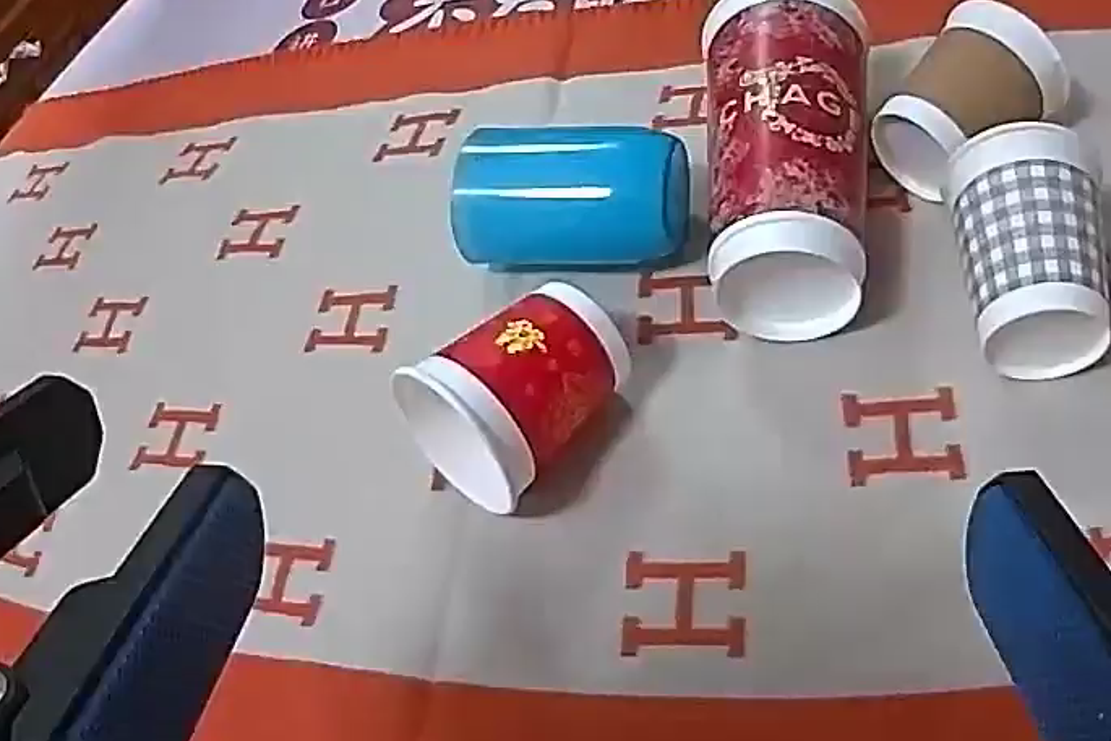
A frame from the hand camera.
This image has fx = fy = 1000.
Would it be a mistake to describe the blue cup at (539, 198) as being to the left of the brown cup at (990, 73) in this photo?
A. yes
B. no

B. no

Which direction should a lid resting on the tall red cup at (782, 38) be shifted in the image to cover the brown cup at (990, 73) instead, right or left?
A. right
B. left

A. right

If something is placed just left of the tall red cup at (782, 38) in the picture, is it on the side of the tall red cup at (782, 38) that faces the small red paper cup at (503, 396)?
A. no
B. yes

B. yes

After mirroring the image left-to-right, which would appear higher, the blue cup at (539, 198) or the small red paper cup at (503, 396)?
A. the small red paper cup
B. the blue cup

B. the blue cup

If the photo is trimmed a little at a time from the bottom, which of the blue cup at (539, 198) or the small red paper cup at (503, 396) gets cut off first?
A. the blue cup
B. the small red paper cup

B. the small red paper cup

